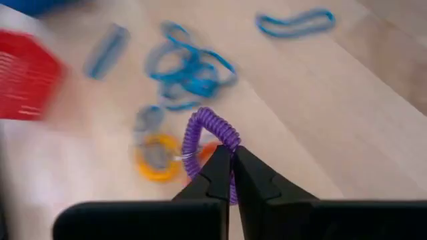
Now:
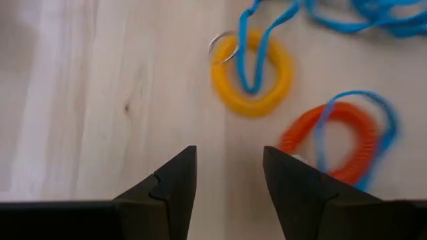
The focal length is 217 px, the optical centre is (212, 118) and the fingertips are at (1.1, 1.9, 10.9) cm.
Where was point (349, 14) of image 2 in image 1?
[187, 96]
